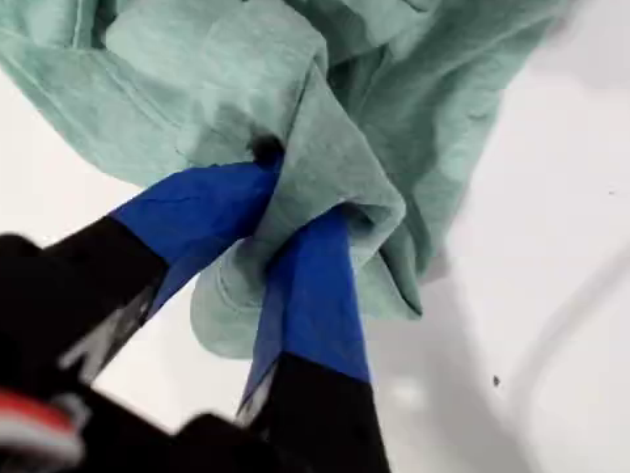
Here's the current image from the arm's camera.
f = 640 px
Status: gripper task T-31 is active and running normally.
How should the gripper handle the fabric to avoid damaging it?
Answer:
Pinch a fold of it gently and lift slowly so it doesn't snag or tear.
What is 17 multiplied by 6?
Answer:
102
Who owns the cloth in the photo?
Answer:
The photo can't show who owns it, so I can't tell.
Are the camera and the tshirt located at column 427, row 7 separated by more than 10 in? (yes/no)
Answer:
no
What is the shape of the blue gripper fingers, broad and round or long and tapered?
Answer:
Long and tapered
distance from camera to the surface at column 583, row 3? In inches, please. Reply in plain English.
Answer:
The depth is 7.0 in.
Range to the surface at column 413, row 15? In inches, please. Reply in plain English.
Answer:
Depth: 7.3 in.
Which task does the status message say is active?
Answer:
T-31
